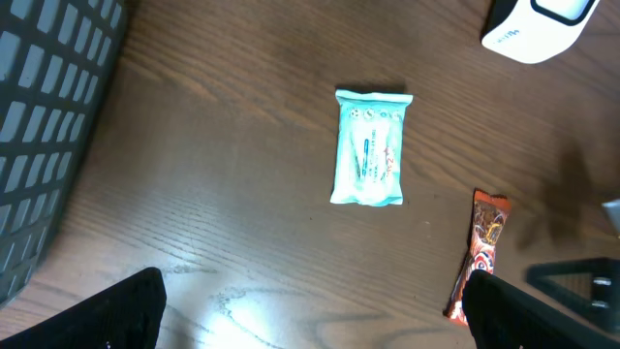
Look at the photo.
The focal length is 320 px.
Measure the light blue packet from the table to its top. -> 0.035 metres
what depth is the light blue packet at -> 0.357 metres
